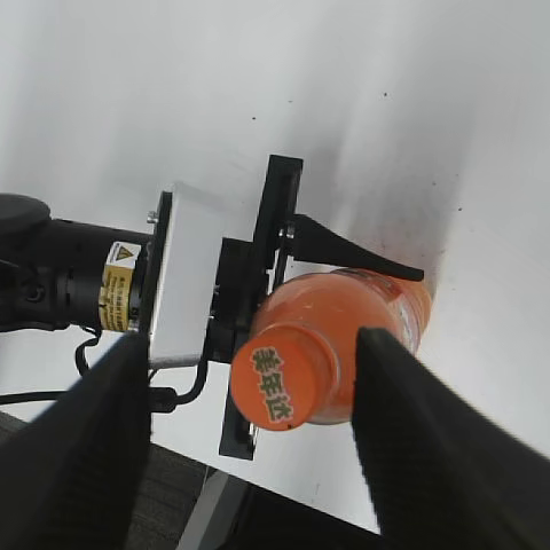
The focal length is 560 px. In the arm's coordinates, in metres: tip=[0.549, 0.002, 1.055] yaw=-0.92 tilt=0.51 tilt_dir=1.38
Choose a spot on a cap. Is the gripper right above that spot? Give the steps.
Cap: at (274, 384)
Going straight down, the gripper lands at: (310, 329)
Gap right in the picture ≈ -0.009 m
Gap up in the picture ≈ -0.015 m
Picture right, in the arm's axes = (cos(yaw), sin(yaw)) = (cos(-0.92), sin(-0.92)) = (0.606, -0.796)
Picture up, in the arm's axes = (-sin(yaw), cos(yaw)) = (0.796, 0.606)
Move = gap right × picture right + gap up × picture up = -0.009 × (0.606, -0.796) + (-0.015) × (0.796, 0.606) = (-0.017, -0.002) m
Goal = tip + move = (0.549, 0.002) + (-0.017, -0.002) = (0.532, 0.000) m
Length of the move = √((-0.017)² + (-0.002)²) = 0.017 m
Lined up (within 0.02 m)? 0.017 < 0.02, so yes
